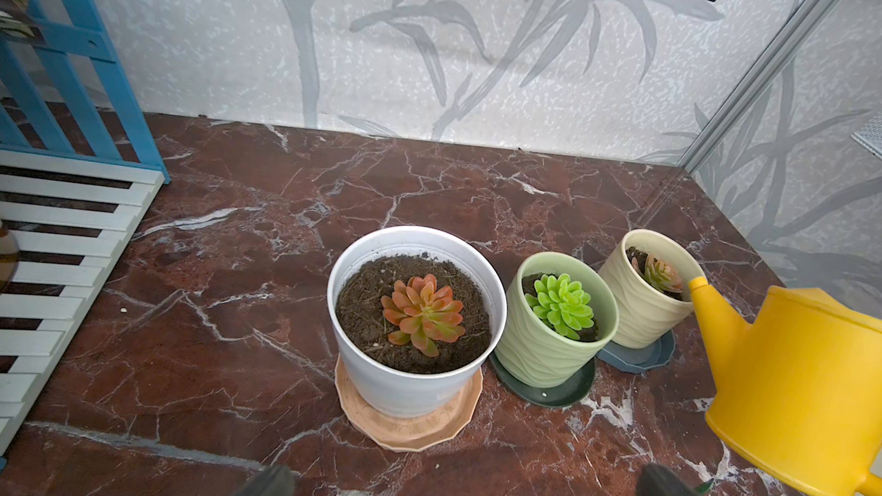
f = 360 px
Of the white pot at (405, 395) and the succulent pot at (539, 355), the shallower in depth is the white pot.
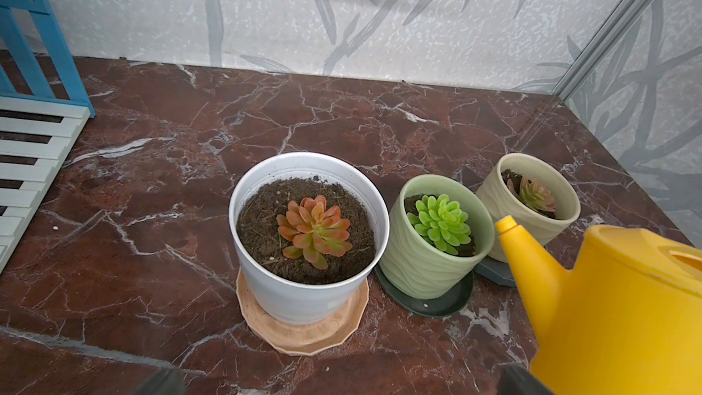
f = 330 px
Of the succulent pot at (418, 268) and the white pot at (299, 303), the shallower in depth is the white pot.
